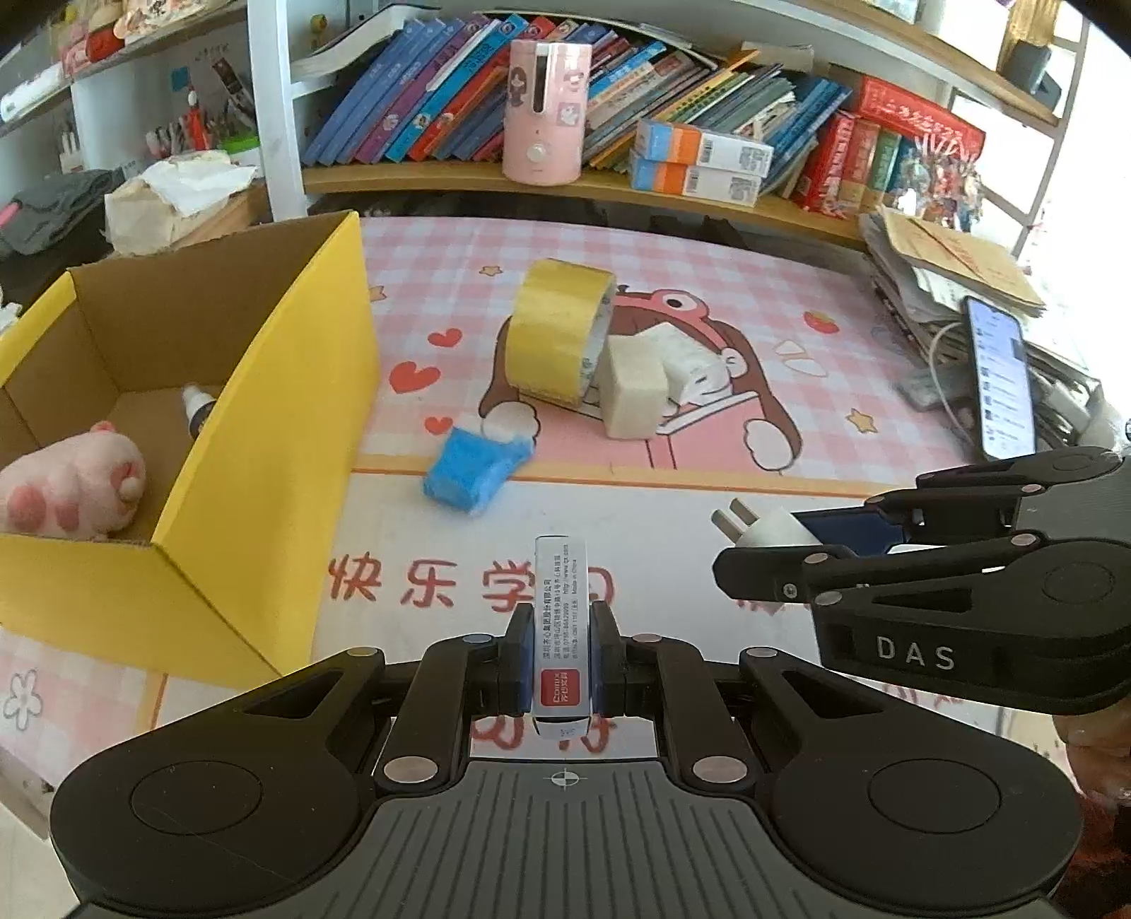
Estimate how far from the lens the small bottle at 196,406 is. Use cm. ~25.8 centimetres.
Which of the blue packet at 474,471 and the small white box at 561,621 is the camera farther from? The blue packet.
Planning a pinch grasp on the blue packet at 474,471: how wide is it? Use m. ~0.039 metres.
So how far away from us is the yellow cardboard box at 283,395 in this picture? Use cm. ~18.1 centimetres.
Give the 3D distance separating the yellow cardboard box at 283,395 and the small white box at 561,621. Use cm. ~13.8 centimetres.
